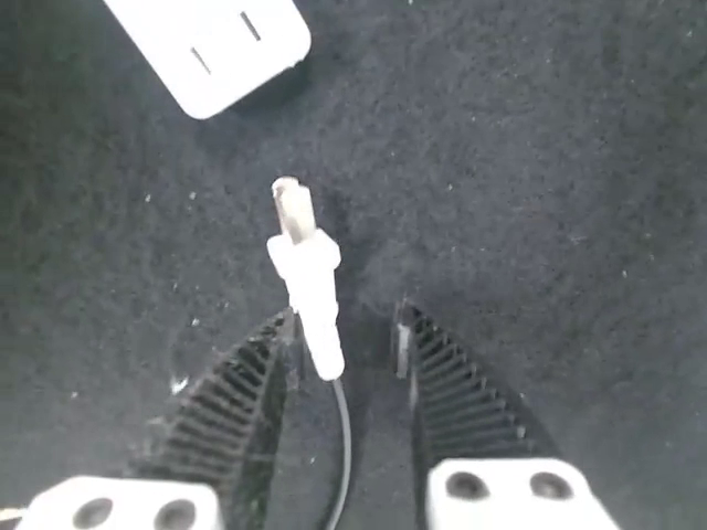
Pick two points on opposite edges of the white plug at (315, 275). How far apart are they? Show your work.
Actual size: about 1.3 cm
Opposite edges: (287, 287), (338, 266)
Apparent size = sqrt((338 - 287)^2 + (287 - 266)^2) = 55 px
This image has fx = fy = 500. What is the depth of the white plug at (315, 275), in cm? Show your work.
Depth = focal length * actual size / apparent size = 500 * 1.3 / 55 = 11.8 cm
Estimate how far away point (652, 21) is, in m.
0.119
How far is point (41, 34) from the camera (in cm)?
11.2
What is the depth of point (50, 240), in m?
0.130
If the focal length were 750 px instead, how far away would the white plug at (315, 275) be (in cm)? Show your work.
Depth = focal length * actual size / apparent size = 750 * 1.3 / 55 = 17.7 cm
